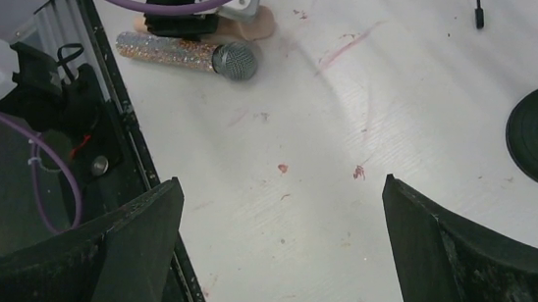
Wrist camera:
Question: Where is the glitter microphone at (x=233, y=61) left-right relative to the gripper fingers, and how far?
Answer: 7.4 centimeters left

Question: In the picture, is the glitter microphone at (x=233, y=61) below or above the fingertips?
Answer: above

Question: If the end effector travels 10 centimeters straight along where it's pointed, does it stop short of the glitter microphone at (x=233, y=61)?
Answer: yes

